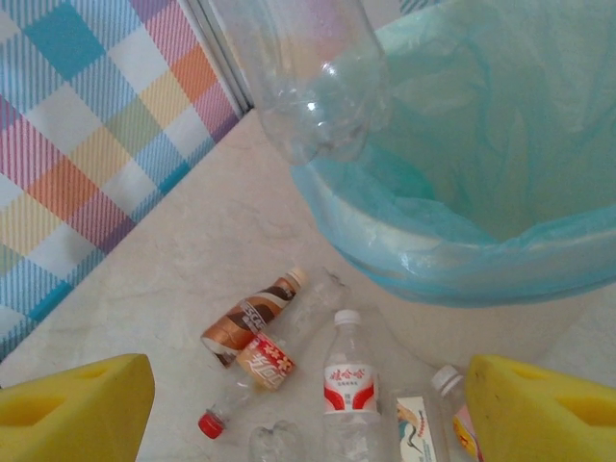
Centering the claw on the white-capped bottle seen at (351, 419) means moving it 46 mm right and 263 mm down.
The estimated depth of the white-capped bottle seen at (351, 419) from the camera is 378 mm.
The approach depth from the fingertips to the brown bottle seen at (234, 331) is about 304 mm.
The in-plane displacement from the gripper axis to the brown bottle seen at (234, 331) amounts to 90 mm left and 251 mm down.
